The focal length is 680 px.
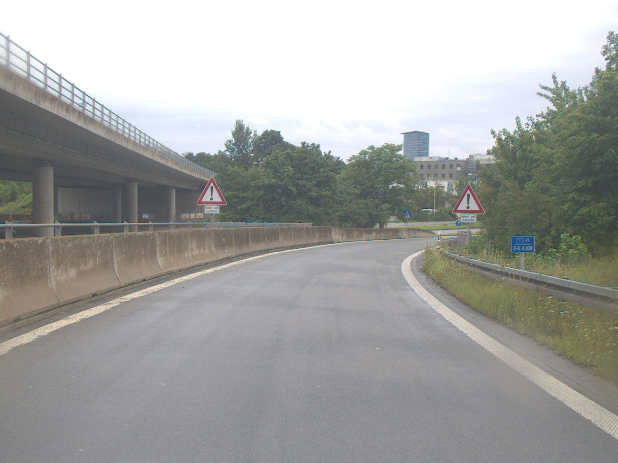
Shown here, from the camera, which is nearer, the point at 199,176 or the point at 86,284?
the point at 86,284

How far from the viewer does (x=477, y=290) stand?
44.2ft

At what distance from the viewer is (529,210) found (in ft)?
72.0

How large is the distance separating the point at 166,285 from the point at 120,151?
39894 mm

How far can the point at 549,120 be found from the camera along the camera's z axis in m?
25.8

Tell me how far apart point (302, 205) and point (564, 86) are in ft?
75.0

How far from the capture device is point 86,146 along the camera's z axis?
140ft

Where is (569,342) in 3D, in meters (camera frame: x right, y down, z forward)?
(3.31, 1.35, 8.83)

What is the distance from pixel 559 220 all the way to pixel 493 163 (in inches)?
201

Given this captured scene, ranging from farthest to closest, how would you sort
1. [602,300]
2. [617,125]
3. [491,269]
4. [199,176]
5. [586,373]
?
[199,176] > [617,125] > [491,269] > [602,300] > [586,373]

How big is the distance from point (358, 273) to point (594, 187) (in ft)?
29.5

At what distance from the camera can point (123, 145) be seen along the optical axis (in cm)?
4444

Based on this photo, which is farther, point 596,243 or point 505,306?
point 596,243

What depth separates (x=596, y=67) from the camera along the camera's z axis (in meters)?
24.9

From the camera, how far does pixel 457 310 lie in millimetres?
12206

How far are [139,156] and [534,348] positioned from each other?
5325cm

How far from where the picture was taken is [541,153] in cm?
2566

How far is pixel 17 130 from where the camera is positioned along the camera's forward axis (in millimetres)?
28854

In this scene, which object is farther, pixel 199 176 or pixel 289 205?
pixel 289 205

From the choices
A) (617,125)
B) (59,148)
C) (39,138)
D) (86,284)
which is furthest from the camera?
(59,148)

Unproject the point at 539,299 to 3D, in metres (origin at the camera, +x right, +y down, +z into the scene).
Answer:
(3.76, 1.06, 11.30)

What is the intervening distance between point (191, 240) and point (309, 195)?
3163cm

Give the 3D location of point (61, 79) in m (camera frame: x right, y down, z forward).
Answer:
(-10.67, -6.26, 29.10)
